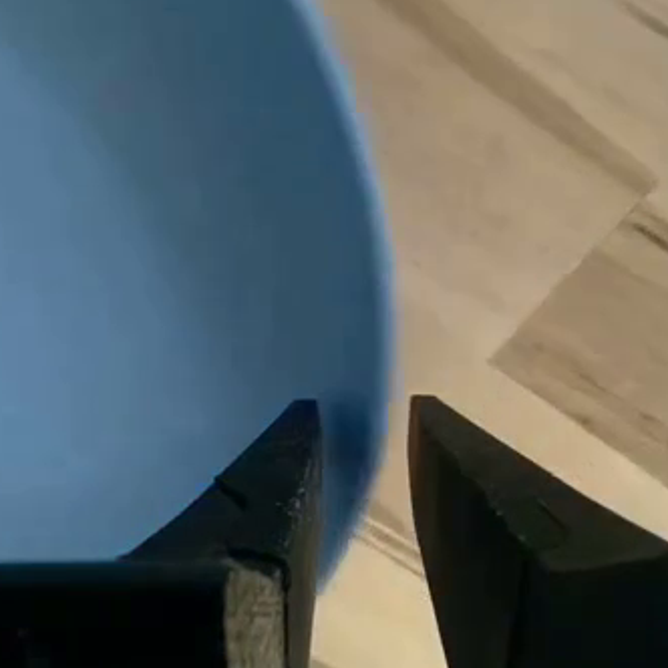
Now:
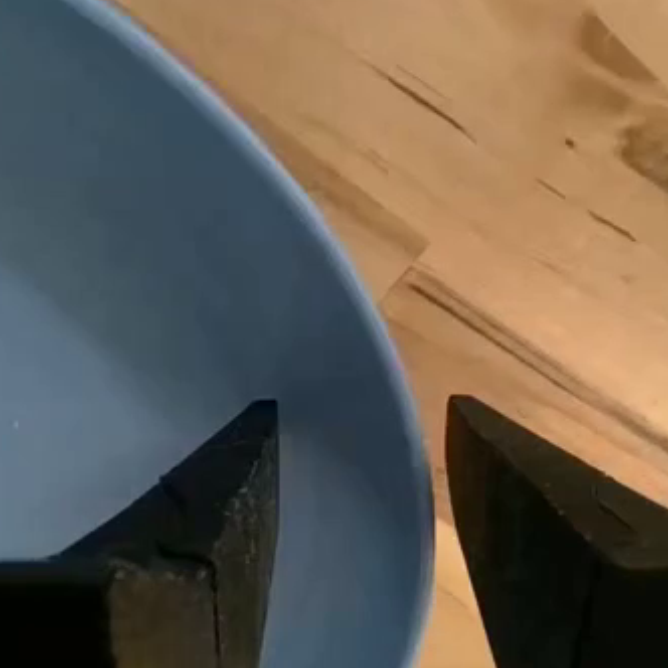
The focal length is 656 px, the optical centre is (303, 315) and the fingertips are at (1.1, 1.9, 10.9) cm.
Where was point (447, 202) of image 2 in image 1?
out of view
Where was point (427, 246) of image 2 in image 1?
[656, 184]
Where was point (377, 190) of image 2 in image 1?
[610, 126]
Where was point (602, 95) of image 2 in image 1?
out of view
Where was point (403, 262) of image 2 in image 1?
[630, 200]
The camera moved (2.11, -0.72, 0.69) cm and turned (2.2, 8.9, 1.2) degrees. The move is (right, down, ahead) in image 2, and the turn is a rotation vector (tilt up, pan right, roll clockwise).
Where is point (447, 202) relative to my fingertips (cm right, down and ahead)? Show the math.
Match in image 1: out of view, so can't triangulate
Depth ≈ 11.3 cm
Right of the camera = (x − centre x) × depth ÷ focal length = (447 − 303) × 11.3 ÷ 656 = 2.5 cm
Down from the camera = (y − centre y) × depth ÷ focal length = (202 − 315) × 11.3 ÷ 656 = -1.9 cm
From the fingertips = (right, down, depth) − fingertips = (2.5, -1.9, 11.3) − (1.1, 1.9, 10.9) = (1.4, -3.8, 0.4) cm
Would the fingertips close on that exact spot? no
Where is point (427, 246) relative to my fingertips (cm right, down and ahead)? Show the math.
Match in image 1: (656, 184)
Lens distortion: small
Without the rotation = (656, 184) rotated by (-2.2, -8.9, -1.2) degrees = (530, 212)
Disparity in x = 530 − 427 = 103 px
Pixels from centre = 530 − 303 = 227 px
Depth = (focal length × move right − pixels from centre × move ahead) ÷ disparity = (656 × 2.11 − 227 × 0.69) ÷ 103 = (1384.16 − 156.63) ÷ 103 = 1227.53 ÷ 103 = 11.9 cm
Right of the camera = (x − centre x) × depth ÷ focal length = (427 − 303) × 11.9 ÷ 656 = 2.2 cm
Down from the camera = (y − centre y) × depth ÷ focal length = (246 − 315) × 11.9 ÷ 656 = -1.3 cm
From the fingertips = (right, down, depth) − fingertips = (2.2, -1.3, 11.9) − (1.1, 1.9, 10.9) = (1.1, -3.2, 1.0) cm
Would the fingertips close on that exact spot? no
